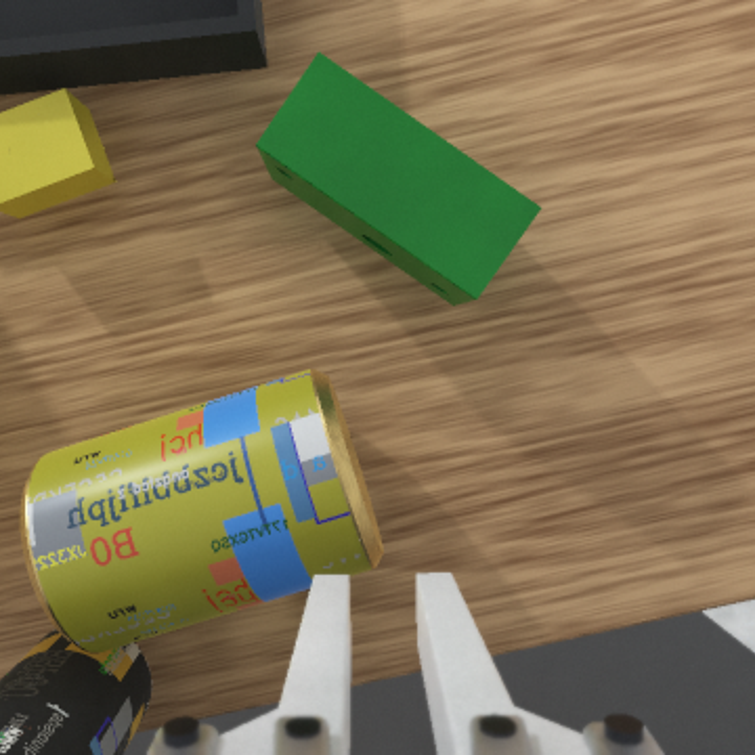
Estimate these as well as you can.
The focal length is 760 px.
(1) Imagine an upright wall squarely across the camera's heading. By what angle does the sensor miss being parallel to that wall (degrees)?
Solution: 86
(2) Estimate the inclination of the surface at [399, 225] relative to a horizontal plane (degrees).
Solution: 0
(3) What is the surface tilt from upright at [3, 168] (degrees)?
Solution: 90
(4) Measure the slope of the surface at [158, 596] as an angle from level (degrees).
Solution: 28
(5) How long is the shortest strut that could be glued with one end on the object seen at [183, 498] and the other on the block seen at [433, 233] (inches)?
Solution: 2.0
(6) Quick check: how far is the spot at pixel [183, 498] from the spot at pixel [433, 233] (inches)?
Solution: 4.6
